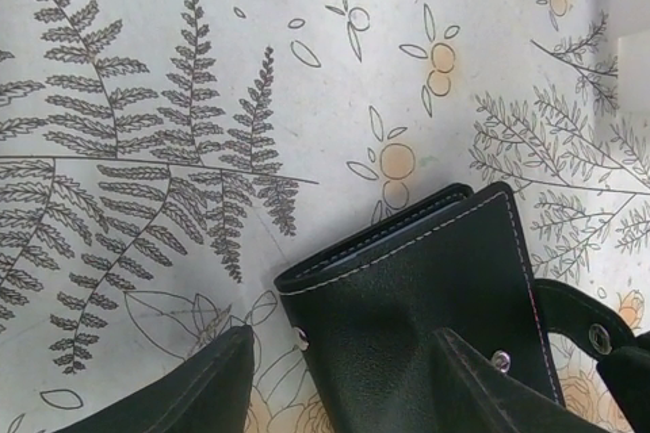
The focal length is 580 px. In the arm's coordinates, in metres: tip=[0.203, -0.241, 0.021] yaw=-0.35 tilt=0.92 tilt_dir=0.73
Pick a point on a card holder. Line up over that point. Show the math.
Card holder: pixel (410, 328)
Going straight down, the gripper lands at: (338, 337)
Gap right in the image: about 0.021 m
Gap up in the image: about 0.000 m
Image right, in the arm's axes = (cos(yaw), sin(yaw)) = (cos(-0.35), sin(-0.35)) = (0.939, -0.343)
Image up, in the arm's axes = (-sin(yaw), cos(yaw)) = (0.343, 0.939)
Move = gap right * image right + gap up * image up = 0.021 * (0.939, -0.343) + 0.000 * (0.343, 0.939) = (0.020, -0.007) m
Goal = tip + move = (0.203, -0.241) + (0.020, -0.007) = (0.223, -0.248) m
Length of the move = sqrt(0.020^2 + (-0.007)^2) = 0.021 m
Already lined up (within 0.02 m)? 0.021 >= 0.02, so no
